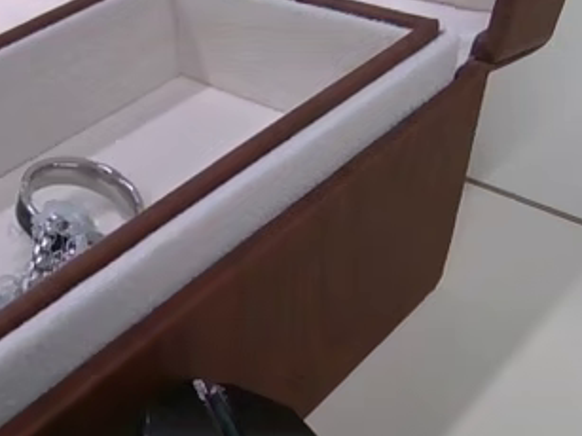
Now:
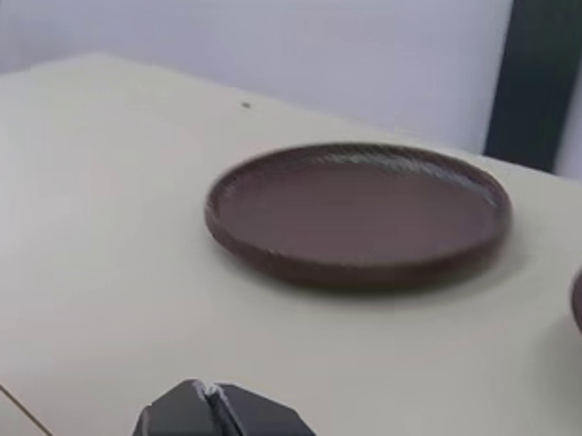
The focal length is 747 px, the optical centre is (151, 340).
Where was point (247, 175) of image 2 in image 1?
out of view
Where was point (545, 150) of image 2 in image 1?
out of view
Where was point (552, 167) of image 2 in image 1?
out of view
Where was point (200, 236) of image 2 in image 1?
out of view
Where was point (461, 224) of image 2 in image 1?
out of view
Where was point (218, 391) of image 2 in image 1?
on the gripper
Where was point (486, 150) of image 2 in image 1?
out of view
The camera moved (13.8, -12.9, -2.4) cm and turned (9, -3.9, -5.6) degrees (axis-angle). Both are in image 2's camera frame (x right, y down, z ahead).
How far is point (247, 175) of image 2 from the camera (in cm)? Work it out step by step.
Match in image 1: out of view, so can't triangulate
Depth ≈ 46.7 cm
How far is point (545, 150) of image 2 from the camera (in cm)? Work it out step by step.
Match in image 1: out of view, so can't triangulate
Depth ≈ 61.5 cm
